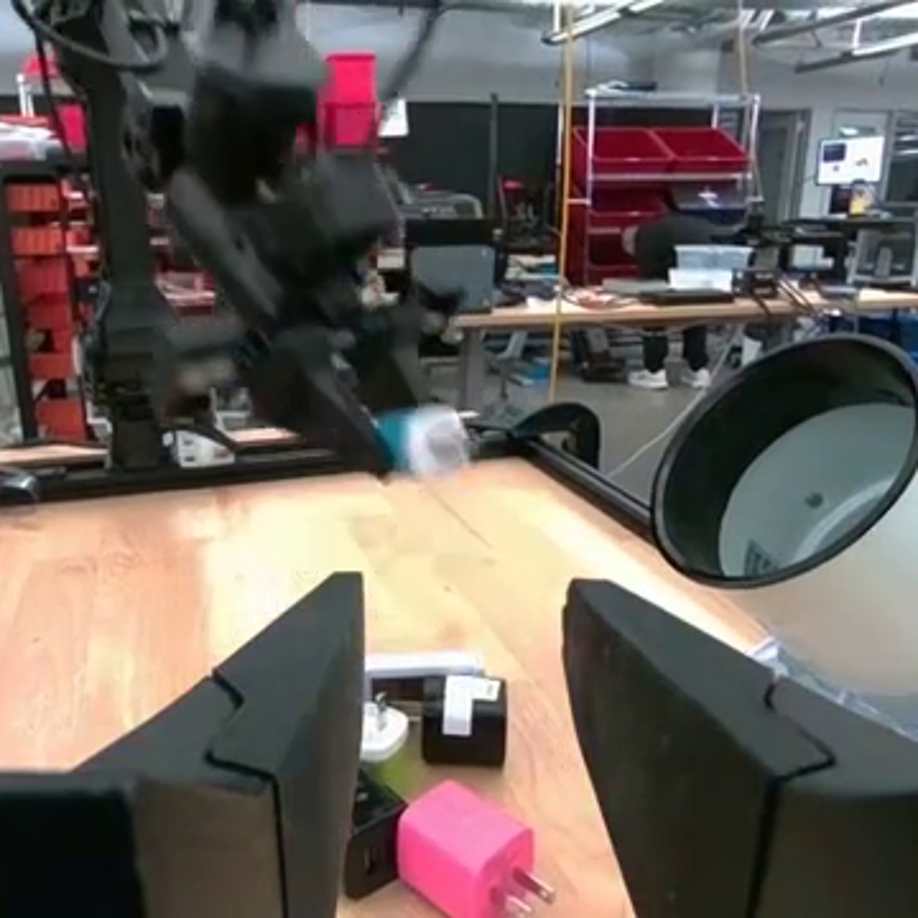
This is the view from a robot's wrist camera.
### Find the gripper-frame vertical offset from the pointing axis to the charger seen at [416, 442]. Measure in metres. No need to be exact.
down: 0.07 m

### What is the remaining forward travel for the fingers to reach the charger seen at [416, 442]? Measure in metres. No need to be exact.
0.26 m

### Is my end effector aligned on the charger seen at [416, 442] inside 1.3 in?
no

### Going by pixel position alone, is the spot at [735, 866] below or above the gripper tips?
below

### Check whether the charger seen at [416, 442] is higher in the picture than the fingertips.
yes

